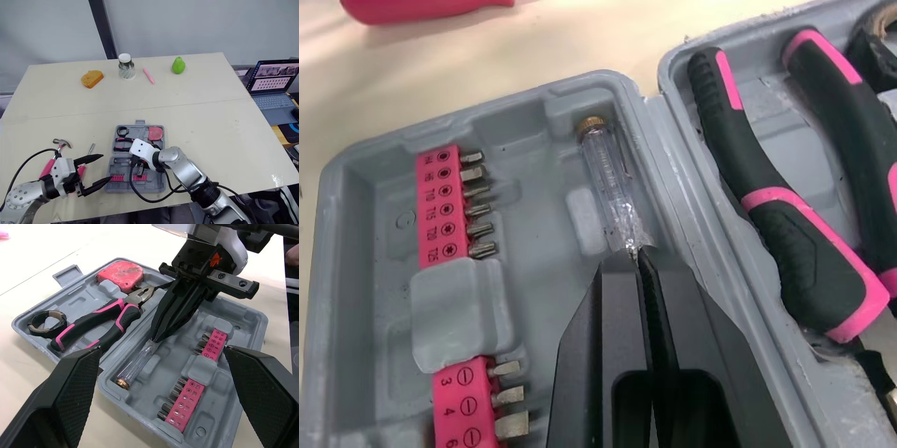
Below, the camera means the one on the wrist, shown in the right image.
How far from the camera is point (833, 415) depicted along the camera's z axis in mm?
88

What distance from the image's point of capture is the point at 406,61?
7.51 inches

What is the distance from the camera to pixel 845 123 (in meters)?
0.118

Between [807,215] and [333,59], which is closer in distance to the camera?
[807,215]

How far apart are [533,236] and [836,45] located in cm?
13.3

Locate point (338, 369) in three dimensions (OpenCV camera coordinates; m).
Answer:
(-0.076, 0.042, 0.106)

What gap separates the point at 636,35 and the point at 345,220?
14.6cm

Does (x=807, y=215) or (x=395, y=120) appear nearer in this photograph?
(x=807, y=215)

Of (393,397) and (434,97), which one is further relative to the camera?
(434,97)

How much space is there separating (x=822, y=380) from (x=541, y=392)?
0.074m

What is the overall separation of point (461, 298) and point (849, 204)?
0.124 metres

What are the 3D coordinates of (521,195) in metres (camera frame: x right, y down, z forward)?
(-0.029, -0.011, 0.135)

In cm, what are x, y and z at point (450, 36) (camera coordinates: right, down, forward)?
(-7.9, -10.0, 19.4)

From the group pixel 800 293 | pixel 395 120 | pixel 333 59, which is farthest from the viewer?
pixel 333 59

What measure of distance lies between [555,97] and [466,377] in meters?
0.098

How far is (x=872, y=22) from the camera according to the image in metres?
0.133

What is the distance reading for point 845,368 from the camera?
0.091 metres

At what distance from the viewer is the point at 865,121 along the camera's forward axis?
114 mm

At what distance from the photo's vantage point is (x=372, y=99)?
0.599 ft

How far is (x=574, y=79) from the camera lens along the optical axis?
0.136 meters

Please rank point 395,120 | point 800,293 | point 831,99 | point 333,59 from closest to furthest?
point 800,293 → point 831,99 → point 395,120 → point 333,59

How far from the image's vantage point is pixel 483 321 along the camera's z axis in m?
0.107

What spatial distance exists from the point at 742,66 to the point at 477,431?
15.0cm
